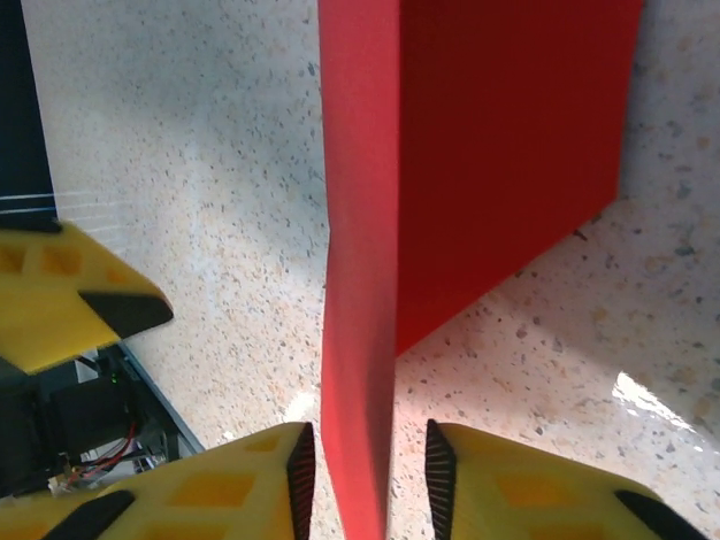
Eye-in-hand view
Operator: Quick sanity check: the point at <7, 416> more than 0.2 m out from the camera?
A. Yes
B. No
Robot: A.
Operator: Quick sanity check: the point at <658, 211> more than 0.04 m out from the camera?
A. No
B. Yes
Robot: B.
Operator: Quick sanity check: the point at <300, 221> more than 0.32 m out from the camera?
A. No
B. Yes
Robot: A.
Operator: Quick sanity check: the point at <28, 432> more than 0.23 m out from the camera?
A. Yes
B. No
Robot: A.
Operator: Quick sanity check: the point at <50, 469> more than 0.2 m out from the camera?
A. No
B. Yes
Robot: B.
